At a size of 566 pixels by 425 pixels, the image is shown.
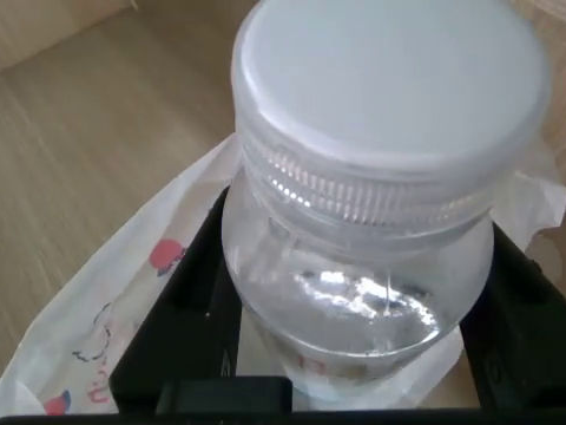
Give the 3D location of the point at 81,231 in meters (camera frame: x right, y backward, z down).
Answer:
(-0.159, -0.317, 0.016)

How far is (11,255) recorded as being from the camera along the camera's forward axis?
318 millimetres

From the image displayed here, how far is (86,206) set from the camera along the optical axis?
328 mm

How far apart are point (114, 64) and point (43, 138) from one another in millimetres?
103

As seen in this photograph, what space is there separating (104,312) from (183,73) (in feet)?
0.764

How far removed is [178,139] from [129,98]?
8.0 centimetres

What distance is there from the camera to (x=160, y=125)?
0.356m

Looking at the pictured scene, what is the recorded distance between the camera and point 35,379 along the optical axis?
0.854ft

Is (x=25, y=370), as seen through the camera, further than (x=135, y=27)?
No

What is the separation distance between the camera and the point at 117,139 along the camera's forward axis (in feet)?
1.169

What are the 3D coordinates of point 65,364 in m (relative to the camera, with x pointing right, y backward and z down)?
(-0.145, -0.266, 0.102)

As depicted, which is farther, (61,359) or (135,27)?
(135,27)

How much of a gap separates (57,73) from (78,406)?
32.5 centimetres

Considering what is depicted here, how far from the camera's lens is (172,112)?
36.1cm

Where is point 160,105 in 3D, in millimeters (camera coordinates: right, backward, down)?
(-113, -367, -100)

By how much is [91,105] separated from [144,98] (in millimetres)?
54

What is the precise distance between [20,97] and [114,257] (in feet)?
0.818

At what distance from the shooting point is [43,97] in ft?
1.309

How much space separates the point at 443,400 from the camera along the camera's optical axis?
22.6cm

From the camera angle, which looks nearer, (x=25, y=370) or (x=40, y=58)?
(x=25, y=370)

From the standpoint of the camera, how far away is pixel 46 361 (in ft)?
0.857
